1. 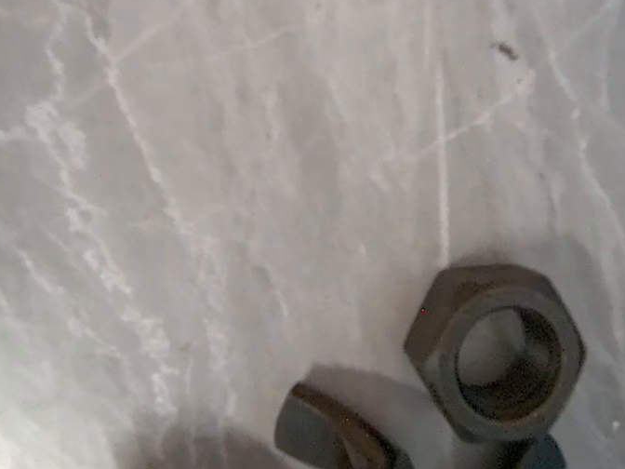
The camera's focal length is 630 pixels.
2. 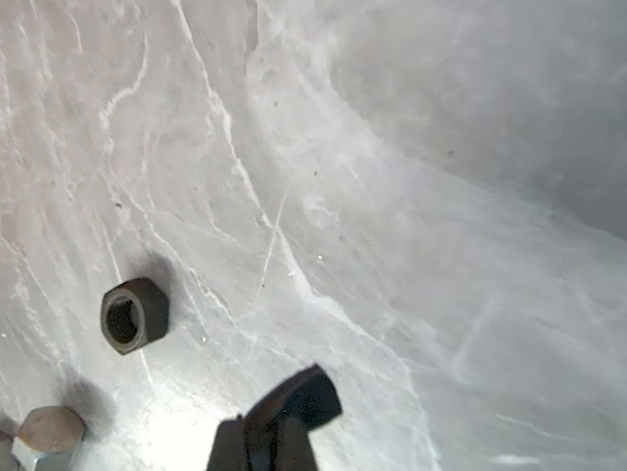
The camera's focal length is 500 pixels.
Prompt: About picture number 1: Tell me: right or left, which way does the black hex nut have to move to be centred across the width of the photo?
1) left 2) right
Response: 1)

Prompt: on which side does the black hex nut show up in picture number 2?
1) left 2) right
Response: 1)

